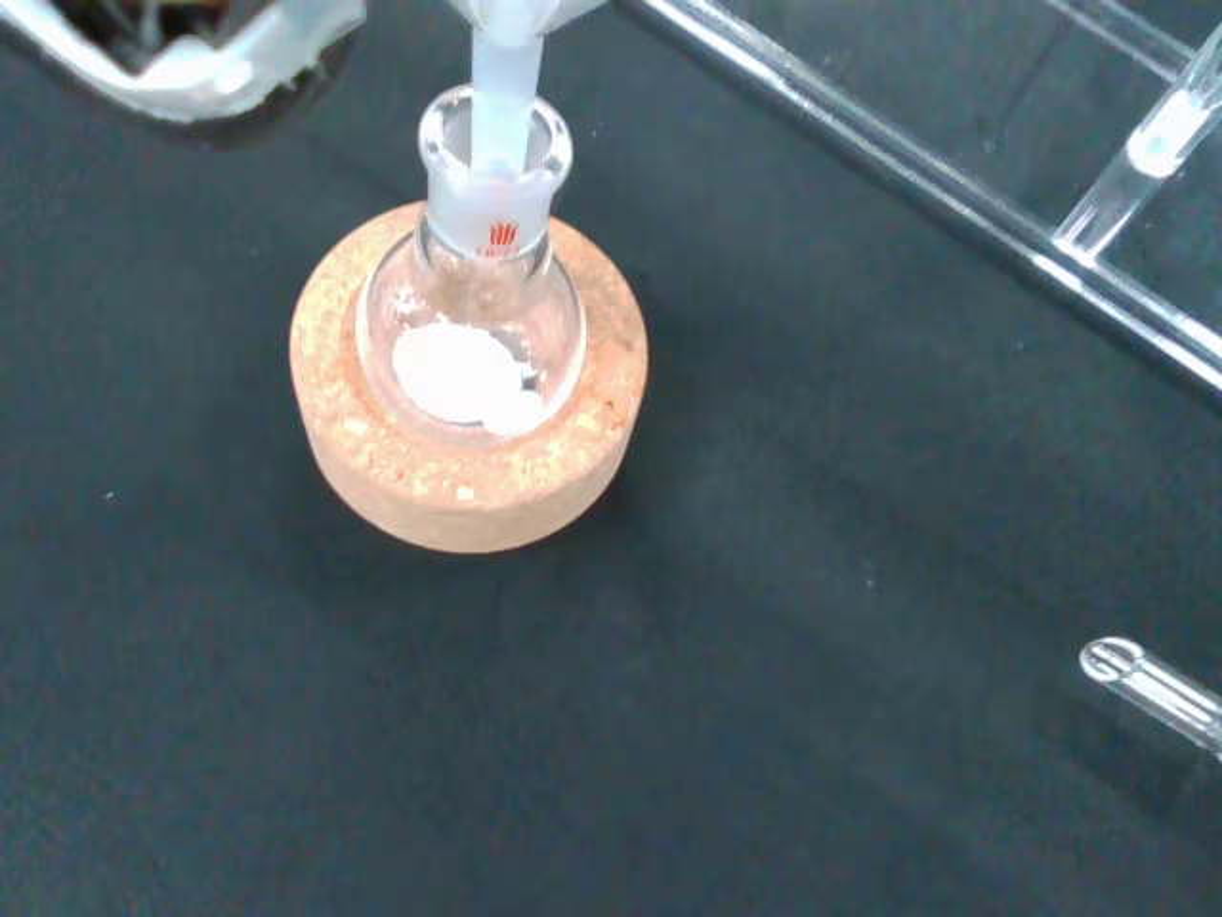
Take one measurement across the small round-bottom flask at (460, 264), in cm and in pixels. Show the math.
Actual size ≈ 3.9 cm
Opposite edges: (390, 250), (573, 288)
Size in the image = sqrt((573 - 390)^2 + (288 - 250)^2) = 187 px
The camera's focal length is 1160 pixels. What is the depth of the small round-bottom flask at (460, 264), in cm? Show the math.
Distance from the camera = focal length * actual size / size in the image = 1160 * 3.9 / 187 = 24.2 cm
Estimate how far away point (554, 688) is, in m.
0.259
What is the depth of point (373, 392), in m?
0.249
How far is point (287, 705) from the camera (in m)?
0.249
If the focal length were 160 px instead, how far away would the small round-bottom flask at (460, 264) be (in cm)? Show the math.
Distance from the camera = focal length * actual size / size in the image = 160 * 3.9 / 187 = 3.3 cm
